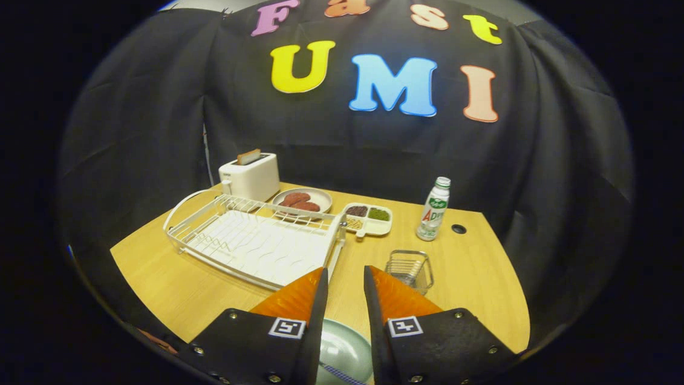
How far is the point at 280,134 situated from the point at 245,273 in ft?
2.319

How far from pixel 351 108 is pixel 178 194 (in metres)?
1.016

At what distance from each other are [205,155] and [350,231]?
96.1 cm

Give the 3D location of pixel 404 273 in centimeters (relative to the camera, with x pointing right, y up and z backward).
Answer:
(12.3, -18.6, -35.3)

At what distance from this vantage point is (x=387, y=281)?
115 mm

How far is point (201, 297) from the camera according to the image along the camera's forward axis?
0.261m

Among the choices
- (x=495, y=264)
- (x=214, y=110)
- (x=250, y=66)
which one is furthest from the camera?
(x=214, y=110)

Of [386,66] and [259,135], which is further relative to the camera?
[259,135]

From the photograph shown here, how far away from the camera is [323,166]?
2.778ft

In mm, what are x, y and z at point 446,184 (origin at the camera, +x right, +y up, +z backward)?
(252, 23, -434)

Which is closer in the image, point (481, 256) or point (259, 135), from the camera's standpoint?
point (481, 256)

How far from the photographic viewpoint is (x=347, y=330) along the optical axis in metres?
0.234

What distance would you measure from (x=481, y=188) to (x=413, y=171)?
329mm

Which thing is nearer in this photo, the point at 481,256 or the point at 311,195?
the point at 481,256

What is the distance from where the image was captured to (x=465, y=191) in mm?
742

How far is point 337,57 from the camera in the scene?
634mm

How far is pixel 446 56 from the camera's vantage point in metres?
0.526

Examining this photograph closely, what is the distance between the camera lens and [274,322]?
63mm

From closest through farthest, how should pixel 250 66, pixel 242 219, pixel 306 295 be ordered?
pixel 306 295 → pixel 242 219 → pixel 250 66

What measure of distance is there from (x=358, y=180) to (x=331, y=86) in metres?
0.473

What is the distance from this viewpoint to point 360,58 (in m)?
0.619

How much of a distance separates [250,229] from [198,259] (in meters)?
0.177

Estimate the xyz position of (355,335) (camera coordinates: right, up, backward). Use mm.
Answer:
(17, -248, -225)
